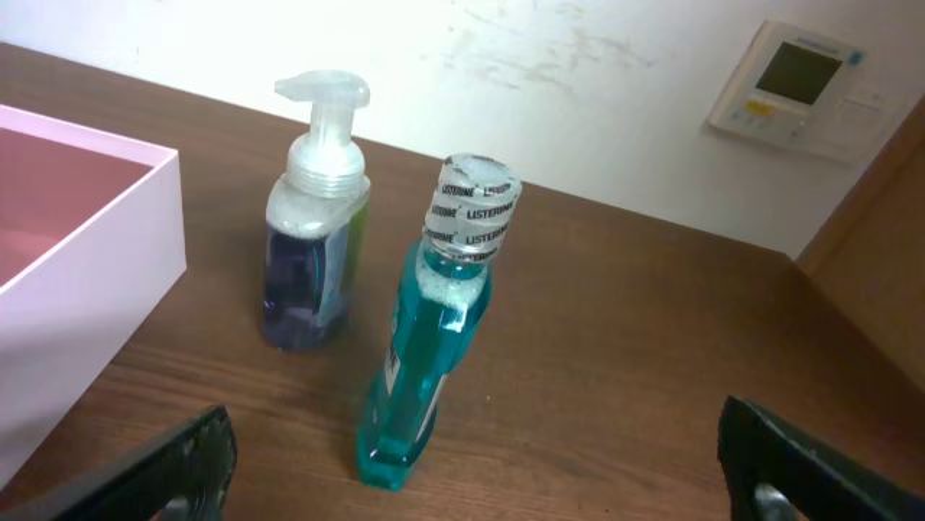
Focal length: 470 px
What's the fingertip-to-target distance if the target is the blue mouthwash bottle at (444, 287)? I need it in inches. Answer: roughly 3.7 inches
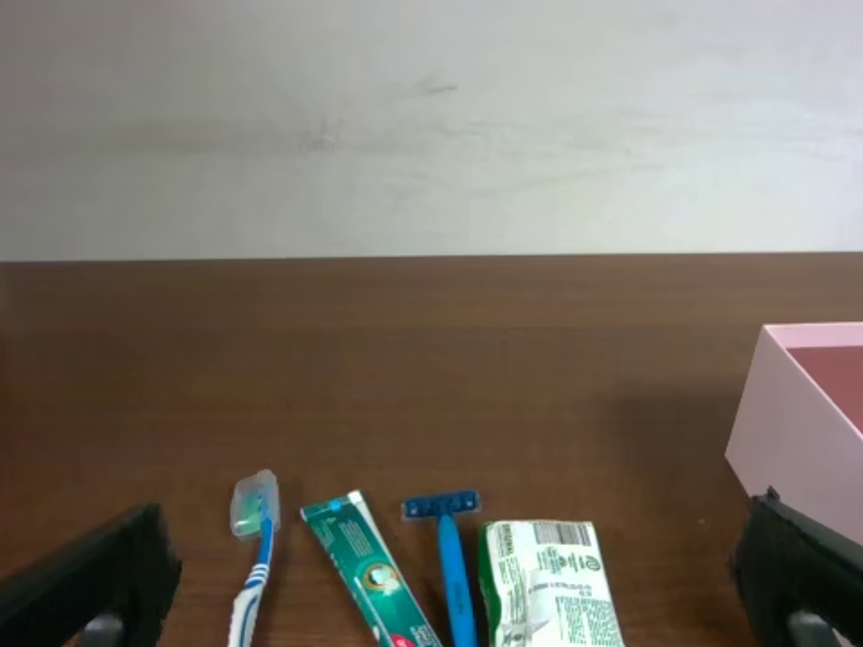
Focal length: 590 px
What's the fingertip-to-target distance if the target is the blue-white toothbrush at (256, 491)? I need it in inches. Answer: roughly 10.0 inches
